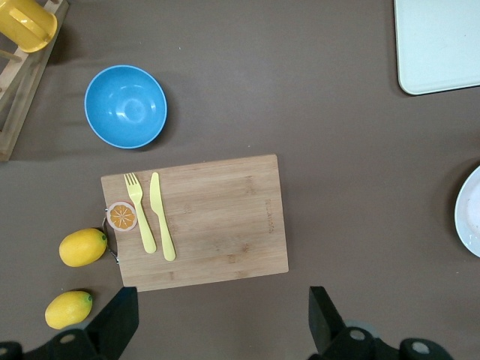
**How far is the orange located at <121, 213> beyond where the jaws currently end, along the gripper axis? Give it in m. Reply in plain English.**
The fingertips would draw level with the orange located at <121, 213> after a forward move of 0.379m.

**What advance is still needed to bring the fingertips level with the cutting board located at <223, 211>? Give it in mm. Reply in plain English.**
Measured along the approach axis, the fingertips are short of the cutting board located at <223, 211> by 390mm.

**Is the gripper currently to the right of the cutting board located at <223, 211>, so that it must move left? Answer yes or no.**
Yes

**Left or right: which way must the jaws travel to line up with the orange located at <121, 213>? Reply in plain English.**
To reach the orange located at <121, 213>, the hand has to go left.

